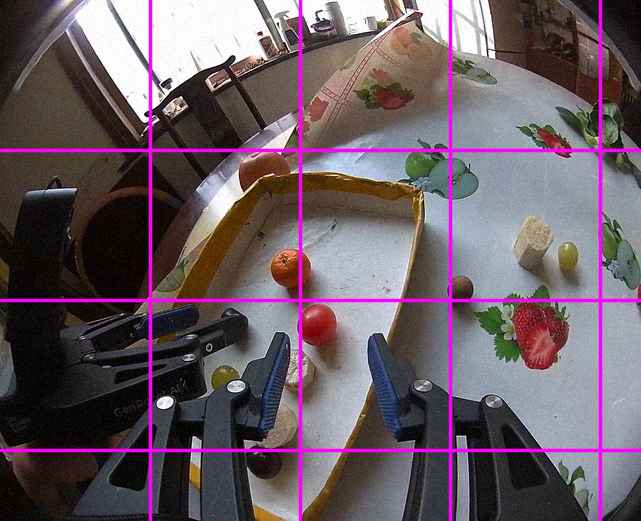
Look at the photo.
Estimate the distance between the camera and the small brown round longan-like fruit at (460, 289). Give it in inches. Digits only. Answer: 6
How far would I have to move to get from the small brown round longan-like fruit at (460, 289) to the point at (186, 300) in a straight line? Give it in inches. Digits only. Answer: 9
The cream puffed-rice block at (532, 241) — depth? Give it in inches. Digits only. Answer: 6
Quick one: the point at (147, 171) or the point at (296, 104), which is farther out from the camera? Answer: point at (296, 104)
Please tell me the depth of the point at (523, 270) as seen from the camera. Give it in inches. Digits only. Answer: 7
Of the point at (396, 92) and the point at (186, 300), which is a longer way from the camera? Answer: point at (396, 92)
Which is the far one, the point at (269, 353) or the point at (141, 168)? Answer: point at (141, 168)
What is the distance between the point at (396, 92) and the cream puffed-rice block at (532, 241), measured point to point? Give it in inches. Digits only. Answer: 12
